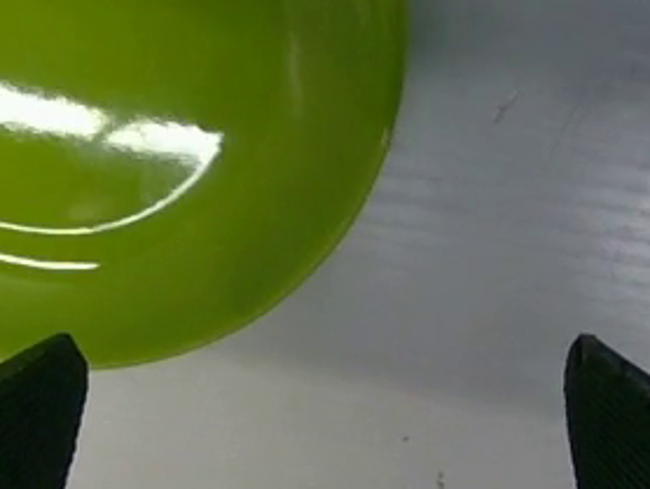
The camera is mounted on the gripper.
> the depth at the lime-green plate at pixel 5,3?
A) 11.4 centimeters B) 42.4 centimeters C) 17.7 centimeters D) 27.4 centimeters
C) 17.7 centimeters
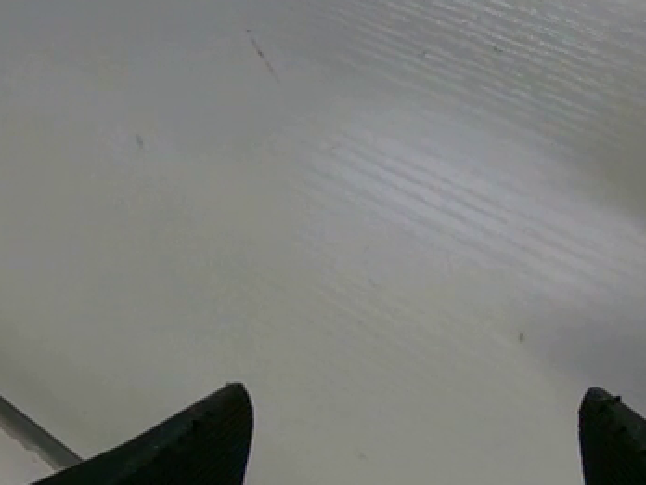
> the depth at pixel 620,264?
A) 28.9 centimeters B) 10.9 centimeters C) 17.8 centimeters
C) 17.8 centimeters
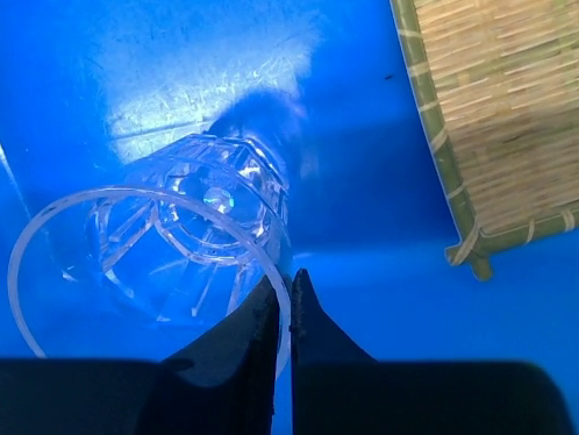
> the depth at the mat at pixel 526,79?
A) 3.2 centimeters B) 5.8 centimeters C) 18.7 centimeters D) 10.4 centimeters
C) 18.7 centimeters
